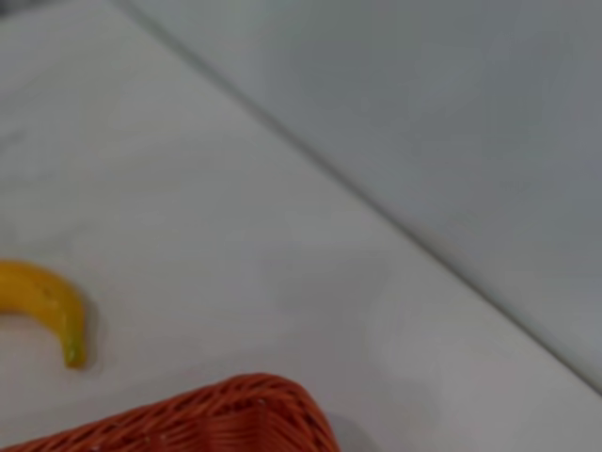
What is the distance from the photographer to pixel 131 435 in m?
0.287

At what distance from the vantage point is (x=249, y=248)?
1.455 feet

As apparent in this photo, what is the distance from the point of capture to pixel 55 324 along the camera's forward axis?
0.376 metres

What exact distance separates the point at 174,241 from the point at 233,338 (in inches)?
3.89

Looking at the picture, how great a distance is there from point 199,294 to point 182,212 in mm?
81

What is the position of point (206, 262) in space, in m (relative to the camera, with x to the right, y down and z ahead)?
(-0.077, 0.027, 0.434)

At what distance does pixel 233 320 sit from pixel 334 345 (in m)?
0.073

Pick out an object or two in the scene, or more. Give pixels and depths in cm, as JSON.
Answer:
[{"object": "table", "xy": [236, 236], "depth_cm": 45.0}, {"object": "banana", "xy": [47, 305], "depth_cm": 37.6}, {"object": "basket", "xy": [245, 418], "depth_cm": 31.2}]

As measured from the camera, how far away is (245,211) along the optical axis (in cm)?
46.7

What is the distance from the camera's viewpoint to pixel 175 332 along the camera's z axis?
39.6 centimetres

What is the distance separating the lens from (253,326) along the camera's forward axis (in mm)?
401

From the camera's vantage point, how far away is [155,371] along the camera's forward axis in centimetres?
37.8

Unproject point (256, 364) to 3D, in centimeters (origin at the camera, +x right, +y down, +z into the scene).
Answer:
(-3.4, 9.2, 38.2)

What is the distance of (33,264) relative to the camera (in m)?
0.428

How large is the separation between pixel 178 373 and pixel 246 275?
0.088 metres
